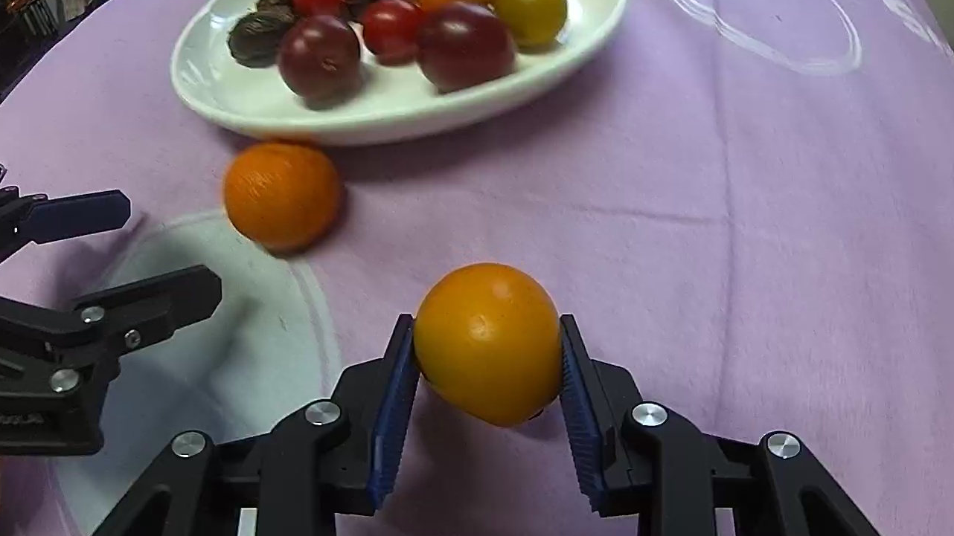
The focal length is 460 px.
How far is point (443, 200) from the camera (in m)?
0.17
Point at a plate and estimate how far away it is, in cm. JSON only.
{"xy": [226, 96], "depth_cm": 21.1}
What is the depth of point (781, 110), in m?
0.19
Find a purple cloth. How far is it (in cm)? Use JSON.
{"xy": [776, 210], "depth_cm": 16.1}
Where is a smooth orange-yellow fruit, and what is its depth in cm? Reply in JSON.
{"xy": [487, 324], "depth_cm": 10.0}
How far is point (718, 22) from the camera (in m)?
0.23
